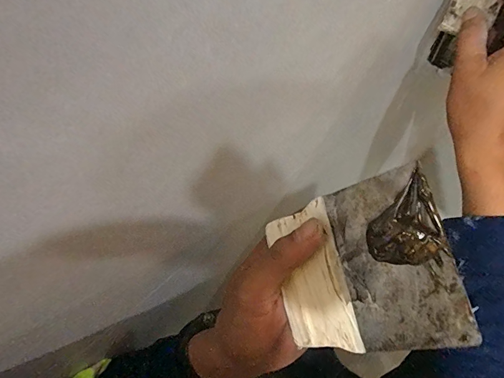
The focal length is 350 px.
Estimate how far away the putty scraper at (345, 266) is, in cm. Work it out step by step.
Endpoints: (394, 168), (458, 348)
Real size ≈ 10.5 cm
Size in the image = sqrt((458 - 394)^2 + (348 - 168)^2) = 191 px
Distance = focal length * real size / size in the image = 350 * 10.5 / 191 = 19.2 cm
